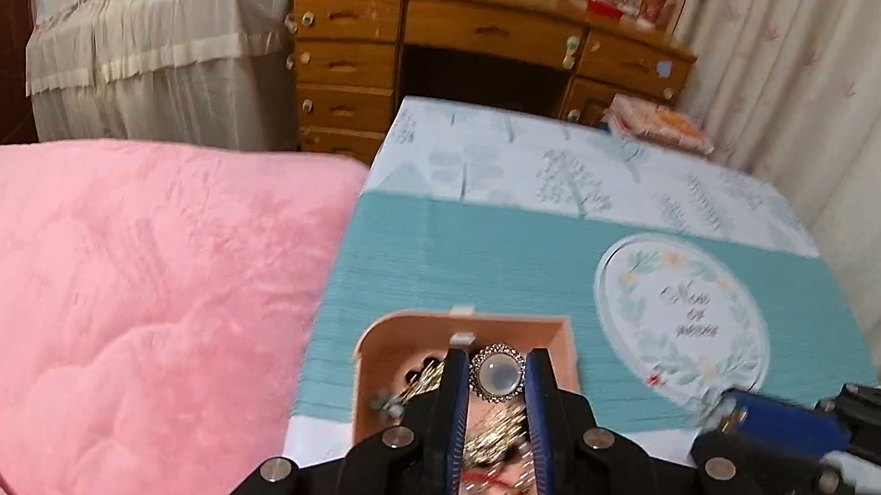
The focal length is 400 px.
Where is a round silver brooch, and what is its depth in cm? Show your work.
Position in the image: (497, 374)
Opposite edges: (496, 343), (496, 401)
Size in pixels = 401 - 343 = 58 px
Actual size ≈ 1.9 cm
Distance = focal length × actual size / size in pixels = 400 × 1.9 / 58 = 13.1 cm
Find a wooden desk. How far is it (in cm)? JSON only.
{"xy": [484, 22], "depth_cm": 93.9}
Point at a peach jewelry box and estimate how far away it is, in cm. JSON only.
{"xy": [559, 340], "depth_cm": 25.8}
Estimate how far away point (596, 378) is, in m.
0.288
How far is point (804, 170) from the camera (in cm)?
60.9
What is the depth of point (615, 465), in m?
0.070
